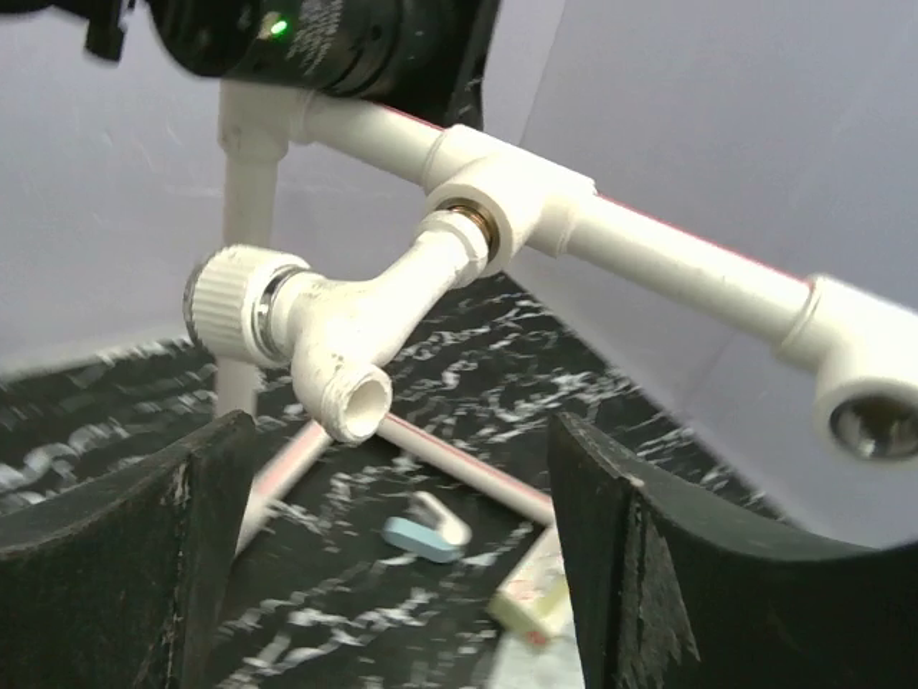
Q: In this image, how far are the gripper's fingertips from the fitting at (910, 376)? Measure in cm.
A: approx. 15.6 centimeters
